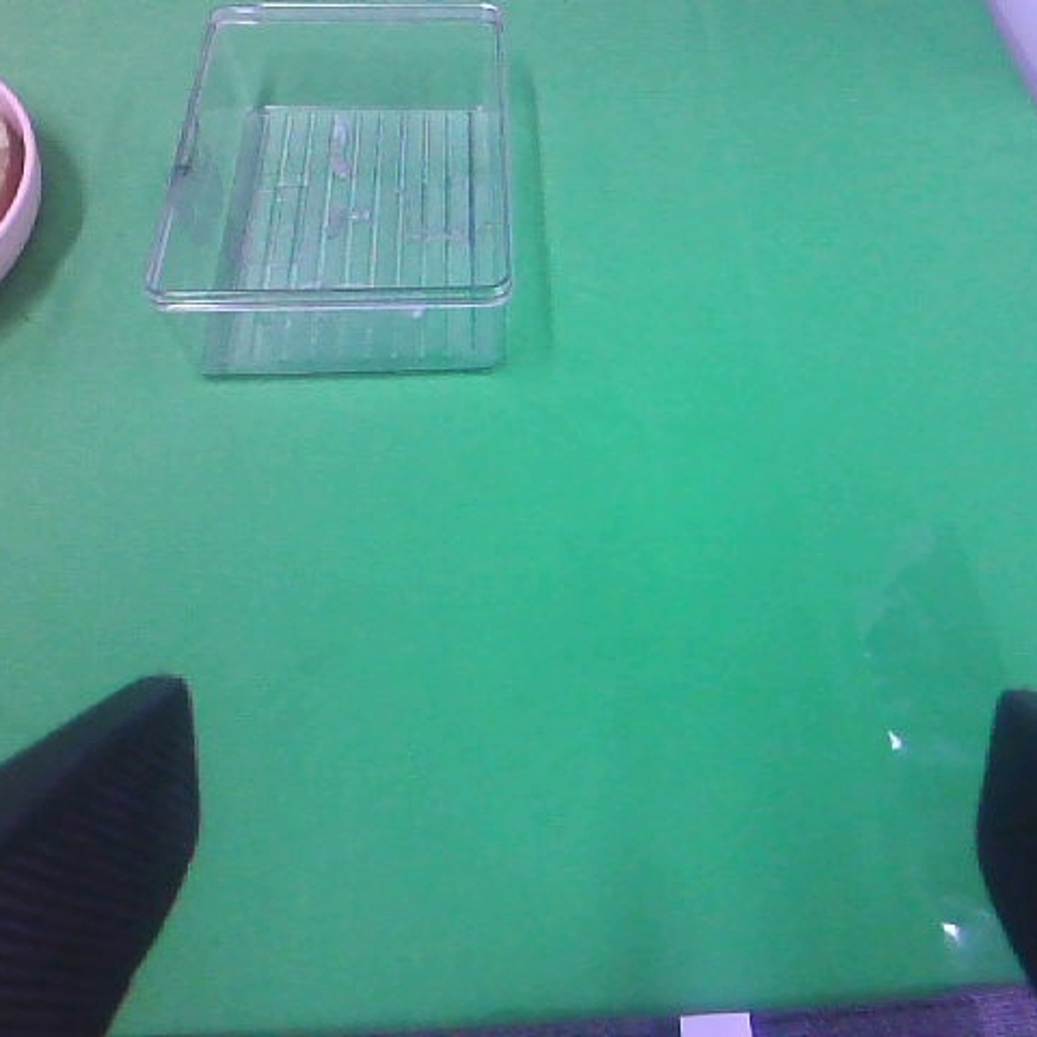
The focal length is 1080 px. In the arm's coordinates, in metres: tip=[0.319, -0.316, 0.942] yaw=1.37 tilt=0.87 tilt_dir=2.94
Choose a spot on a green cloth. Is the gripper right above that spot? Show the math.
Green cloth: at (601, 653)
Going straight down, the gripper lands at: (583, 958)
Error right in the image ≈ 0.006 m
Error up in the image ≈ 0.094 m
Image right, in the arm's axes = (cos(yaw), sin(yaw)) = (cos(1.37), sin(1.37)) = (0.199, 0.980)
Image up, in the arm's axes = (-sin(yaw), cos(yaw)) = (-0.980, 0.199)
Move = error right × image right + error up × image up = 0.006 × (0.199, 0.980) + 0.094 × (-0.980, 0.199) = (-0.091, 0.025) m
Target = tip + move = (0.319, -0.316) + (-0.091, 0.025) = (0.228, -0.291) m
Distance to move = √((-0.091)² + 0.025²) = 0.094 m
Lined up (within 0.02 m)? 0.094 ≥ 0.02, so no
